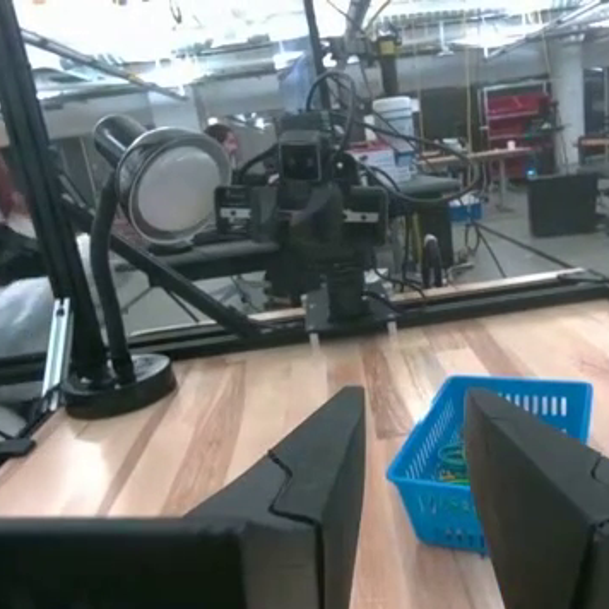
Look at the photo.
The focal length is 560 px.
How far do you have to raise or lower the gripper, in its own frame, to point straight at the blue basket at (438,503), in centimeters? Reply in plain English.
The gripper should go 17.1 centimetres down.
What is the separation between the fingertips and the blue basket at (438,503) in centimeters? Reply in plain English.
Around 25.0 centimetres, I'd say.
